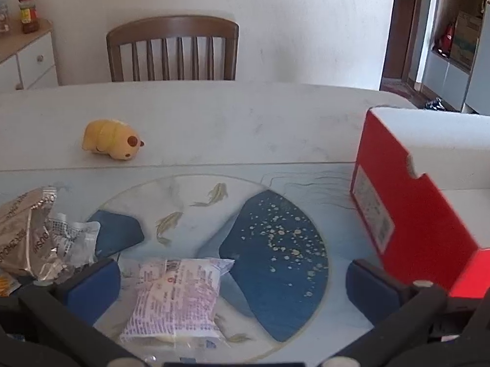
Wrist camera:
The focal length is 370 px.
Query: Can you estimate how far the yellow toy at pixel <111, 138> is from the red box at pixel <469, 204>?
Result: About 46.1 cm.
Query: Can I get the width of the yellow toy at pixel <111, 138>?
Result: About 4.5 cm.
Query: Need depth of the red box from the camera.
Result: About 39.4 cm.
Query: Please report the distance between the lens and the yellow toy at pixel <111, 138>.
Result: About 43.1 cm.
